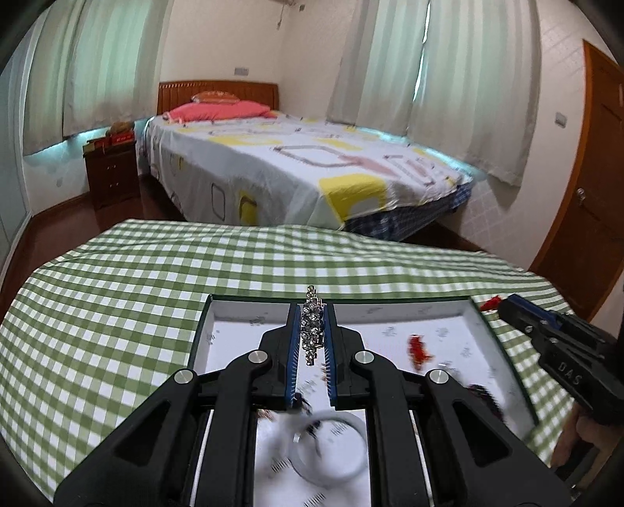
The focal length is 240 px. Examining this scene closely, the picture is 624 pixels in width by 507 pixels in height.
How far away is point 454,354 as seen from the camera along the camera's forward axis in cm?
23.4

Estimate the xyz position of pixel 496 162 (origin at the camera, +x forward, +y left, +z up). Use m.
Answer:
(1.131, -1.178, 0.571)

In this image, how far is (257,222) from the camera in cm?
59.5

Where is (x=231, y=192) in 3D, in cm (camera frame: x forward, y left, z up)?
(63.8, 22.9, 16.6)

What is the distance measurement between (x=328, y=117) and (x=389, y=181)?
1700mm

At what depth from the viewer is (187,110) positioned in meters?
1.466

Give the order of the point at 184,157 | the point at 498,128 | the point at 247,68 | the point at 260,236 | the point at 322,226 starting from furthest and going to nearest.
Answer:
the point at 247,68, the point at 498,128, the point at 184,157, the point at 322,226, the point at 260,236

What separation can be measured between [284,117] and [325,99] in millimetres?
436

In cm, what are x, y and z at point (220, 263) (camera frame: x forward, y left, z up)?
(31.5, 12.6, -1.6)

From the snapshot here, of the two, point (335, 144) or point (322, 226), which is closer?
point (322, 226)

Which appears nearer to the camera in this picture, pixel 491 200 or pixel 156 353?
pixel 156 353

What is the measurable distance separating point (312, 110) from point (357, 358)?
2494mm

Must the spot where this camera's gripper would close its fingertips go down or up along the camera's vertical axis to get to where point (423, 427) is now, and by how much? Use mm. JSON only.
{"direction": "down", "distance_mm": 18}

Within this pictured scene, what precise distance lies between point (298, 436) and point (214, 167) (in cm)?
73.1

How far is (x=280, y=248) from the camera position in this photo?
36.7cm

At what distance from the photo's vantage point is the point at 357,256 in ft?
1.214

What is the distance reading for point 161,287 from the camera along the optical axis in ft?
0.855

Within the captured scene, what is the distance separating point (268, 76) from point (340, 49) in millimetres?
938

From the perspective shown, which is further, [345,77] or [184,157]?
[345,77]

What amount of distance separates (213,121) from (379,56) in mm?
1370

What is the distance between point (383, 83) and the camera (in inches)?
56.89

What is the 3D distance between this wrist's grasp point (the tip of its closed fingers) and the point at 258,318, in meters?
0.132

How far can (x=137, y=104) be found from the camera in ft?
4.326

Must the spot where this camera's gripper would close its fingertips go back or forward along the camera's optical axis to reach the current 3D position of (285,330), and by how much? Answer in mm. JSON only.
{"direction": "back", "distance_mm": 38}

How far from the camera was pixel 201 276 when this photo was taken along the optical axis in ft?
0.951

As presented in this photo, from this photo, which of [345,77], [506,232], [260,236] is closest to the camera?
[260,236]

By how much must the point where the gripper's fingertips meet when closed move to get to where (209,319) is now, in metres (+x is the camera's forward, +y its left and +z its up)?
(0.089, 0.103, -0.033)
